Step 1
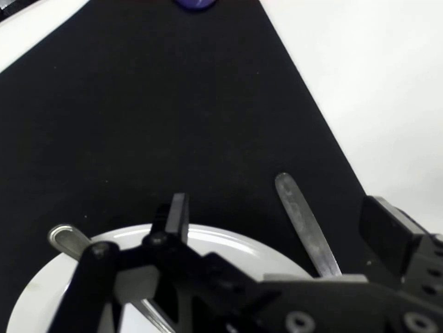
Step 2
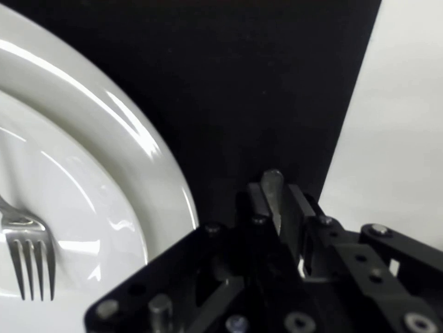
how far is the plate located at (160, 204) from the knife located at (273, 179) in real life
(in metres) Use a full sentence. The knife located at (273, 179) and the plate located at (160, 204) sit about 0.059 m from each other.
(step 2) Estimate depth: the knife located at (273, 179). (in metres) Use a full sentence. The knife located at (273, 179) has a depth from the camera of 0.175 m.
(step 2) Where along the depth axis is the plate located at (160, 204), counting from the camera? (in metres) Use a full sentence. The range from the camera to the plate located at (160, 204) is 0.165 m.
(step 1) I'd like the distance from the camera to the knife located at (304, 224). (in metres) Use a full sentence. The camera is separated from the knife located at (304, 224) by 0.224 m.
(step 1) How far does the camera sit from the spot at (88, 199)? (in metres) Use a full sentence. The camera sees the spot at (88, 199) at a depth of 0.218 m.
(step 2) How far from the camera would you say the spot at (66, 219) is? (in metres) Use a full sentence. The image puts the spot at (66, 219) at a depth of 0.187 m.
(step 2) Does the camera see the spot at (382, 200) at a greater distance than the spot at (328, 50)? Yes.
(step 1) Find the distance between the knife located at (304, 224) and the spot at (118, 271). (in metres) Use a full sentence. The Euclidean distance from the knife located at (304, 224) to the spot at (118, 271) measures 0.150 m.
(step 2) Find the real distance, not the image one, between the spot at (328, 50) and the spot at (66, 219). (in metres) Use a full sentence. As the crow flies, the spot at (328, 50) to the spot at (66, 219) is 0.159 m.
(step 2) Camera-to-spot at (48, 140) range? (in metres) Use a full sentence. The range from the camera to the spot at (48, 140) is 0.153 m.
